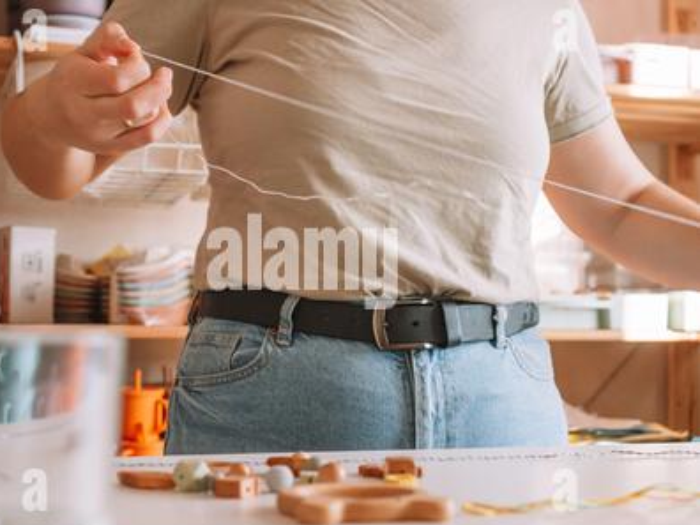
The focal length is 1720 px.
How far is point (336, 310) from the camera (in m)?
1.50
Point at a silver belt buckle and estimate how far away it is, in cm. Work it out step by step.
Pixel: (382, 327)
Edges: (377, 345), (430, 299)
Span in pixels = √((430 − 377)² + (345 − 299)²) = 70 px
True span ≈ 6.1 cm
Depth = focal length × true span ÷ span in pixels = 1720 × 6.1 ÷ 70 = 149.9 cm
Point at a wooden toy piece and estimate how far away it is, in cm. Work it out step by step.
Pixel: (361, 504)
Edges: (278, 502), (453, 506)
Span in pixels = √((453 − 278)² + (506 − 502)²) = 175 px
True span ≈ 11.2 cm
Depth = focal length × true span ÷ span in pixels = 1720 × 11.2 ÷ 175 = 110.1 cm
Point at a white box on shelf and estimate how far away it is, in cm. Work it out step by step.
Pixel: (20, 271)
Edges: (6, 228), (34, 322)
Span in pixels = √((34 − 6)² + (322 − 228)²) = 98 px
True span ≈ 14.5 cm
Depth = focal length × true span ÷ span in pixels = 1720 × 14.5 ÷ 98 = 254.5 cm
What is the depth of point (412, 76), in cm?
156.8
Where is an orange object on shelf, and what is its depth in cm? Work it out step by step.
Pixel: (144, 419)
Edges: (140, 370), (142, 456)
Span in pixels = √((142 − 140)² + (456 − 370)²) = 86 px
True span ≈ 12.8 cm
Depth = focal length × true span ÷ span in pixels = 1720 × 12.8 ÷ 86 = 256.0 cm
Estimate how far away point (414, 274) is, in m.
1.52
